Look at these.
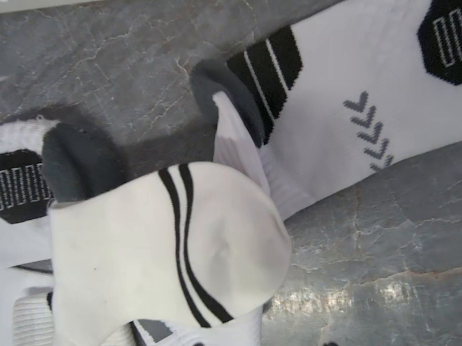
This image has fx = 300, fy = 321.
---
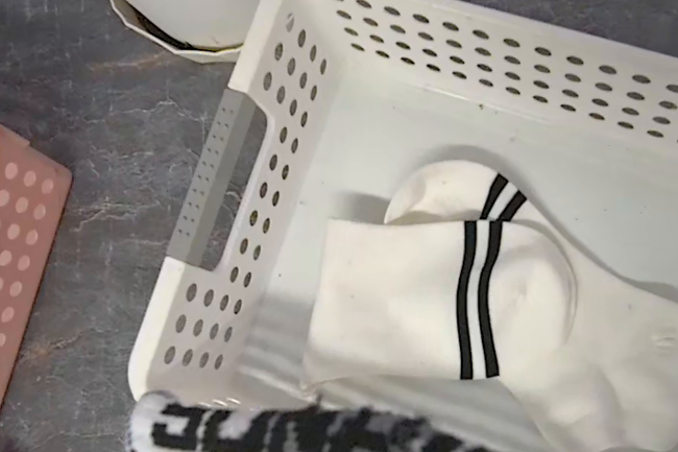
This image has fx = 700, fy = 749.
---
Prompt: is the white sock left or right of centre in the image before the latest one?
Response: Left

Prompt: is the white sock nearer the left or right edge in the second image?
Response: Right

